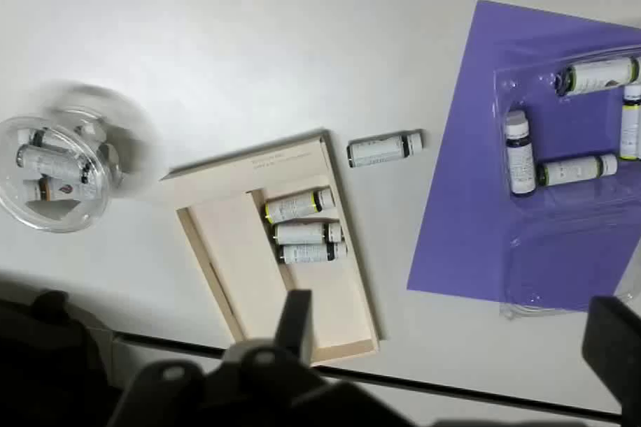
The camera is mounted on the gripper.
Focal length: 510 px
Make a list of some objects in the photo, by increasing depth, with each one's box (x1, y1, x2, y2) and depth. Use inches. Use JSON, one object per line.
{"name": "small white labeled bottle", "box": [17, 129, 73, 151], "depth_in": 19.7}
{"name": "small white labeled bottle", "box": [15, 144, 92, 184], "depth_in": 19.7}
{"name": "small white labeled bottle", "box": [505, 110, 537, 197], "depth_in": 20.4}
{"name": "small white labeled bottle", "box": [22, 177, 100, 201], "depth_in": 20.8}
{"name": "small white labeled bottle", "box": [346, 131, 423, 168], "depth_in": 21.0}
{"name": "small white labeled bottle", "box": [537, 154, 618, 187], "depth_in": 21.3}
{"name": "small white labeled bottle", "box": [264, 188, 335, 224], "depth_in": 22.1}
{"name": "small white labeled bottle", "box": [272, 222, 343, 245], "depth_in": 22.8}
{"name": "wooden tray", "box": [151, 133, 378, 363], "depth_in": 23.0}
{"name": "small white labeled bottle", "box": [277, 242, 348, 264], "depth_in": 23.3}

